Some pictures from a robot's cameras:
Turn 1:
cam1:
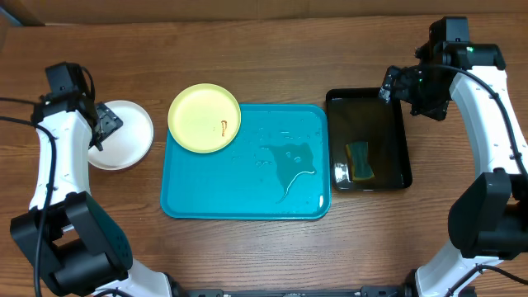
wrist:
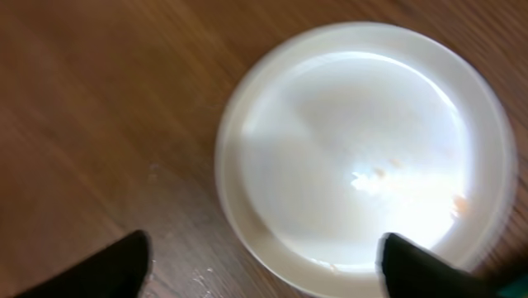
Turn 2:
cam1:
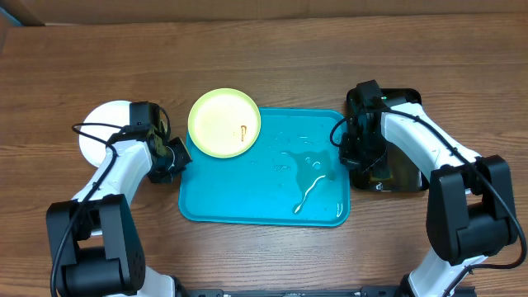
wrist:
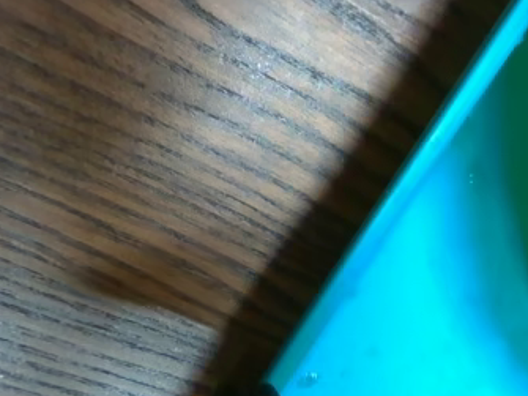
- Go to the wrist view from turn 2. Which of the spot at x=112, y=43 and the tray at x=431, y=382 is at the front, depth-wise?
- the spot at x=112, y=43
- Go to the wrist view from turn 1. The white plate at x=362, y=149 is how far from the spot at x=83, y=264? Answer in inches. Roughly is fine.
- 7 in
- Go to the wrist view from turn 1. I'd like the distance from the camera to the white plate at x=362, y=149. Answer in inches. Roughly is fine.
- 8 in
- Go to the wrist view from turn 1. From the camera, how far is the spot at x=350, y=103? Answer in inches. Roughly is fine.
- 8 in
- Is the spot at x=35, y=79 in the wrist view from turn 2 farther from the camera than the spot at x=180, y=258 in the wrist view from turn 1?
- nope
